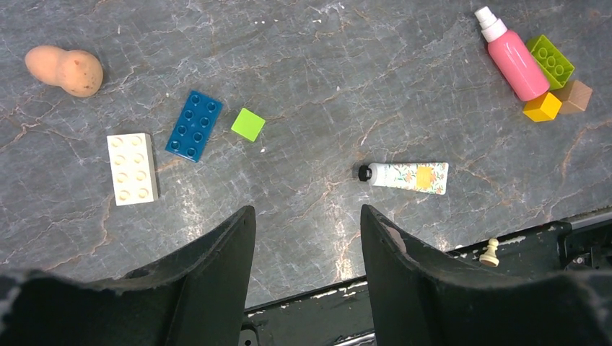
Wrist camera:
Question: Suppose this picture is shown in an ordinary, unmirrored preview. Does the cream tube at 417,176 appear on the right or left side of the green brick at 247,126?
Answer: right

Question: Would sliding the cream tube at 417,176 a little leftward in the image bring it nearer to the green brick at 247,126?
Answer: yes

